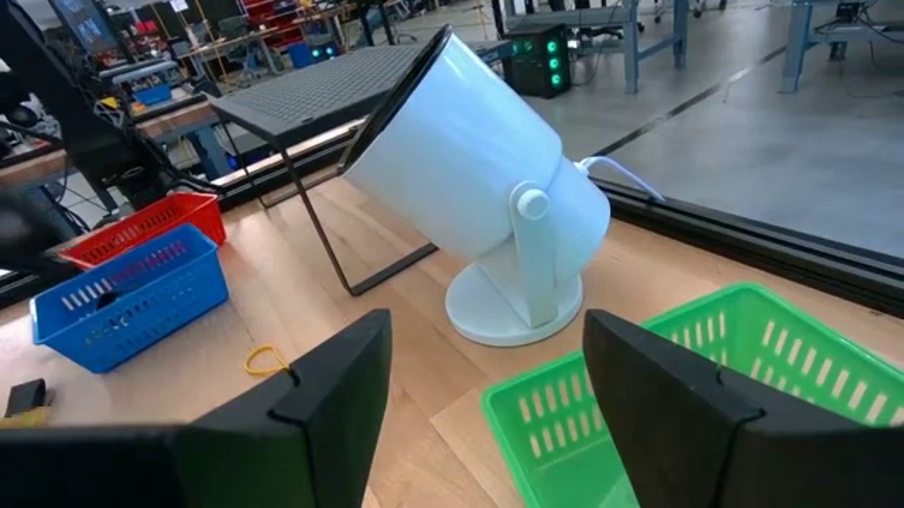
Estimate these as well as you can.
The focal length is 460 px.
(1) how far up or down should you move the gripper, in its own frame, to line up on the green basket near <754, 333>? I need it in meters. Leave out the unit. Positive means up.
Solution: -0.064
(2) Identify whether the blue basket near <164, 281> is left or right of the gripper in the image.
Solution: left
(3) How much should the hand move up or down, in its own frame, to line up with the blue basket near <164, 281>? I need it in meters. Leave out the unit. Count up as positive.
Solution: -0.110
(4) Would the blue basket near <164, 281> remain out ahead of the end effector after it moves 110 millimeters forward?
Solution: yes
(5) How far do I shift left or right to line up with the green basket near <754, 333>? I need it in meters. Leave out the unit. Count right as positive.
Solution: 0.143
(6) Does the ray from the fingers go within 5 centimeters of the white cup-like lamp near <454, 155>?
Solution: yes
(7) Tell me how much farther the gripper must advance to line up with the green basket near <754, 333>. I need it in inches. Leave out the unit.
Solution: 4.2
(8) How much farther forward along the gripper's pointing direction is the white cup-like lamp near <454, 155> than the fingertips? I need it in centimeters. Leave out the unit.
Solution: 14.2
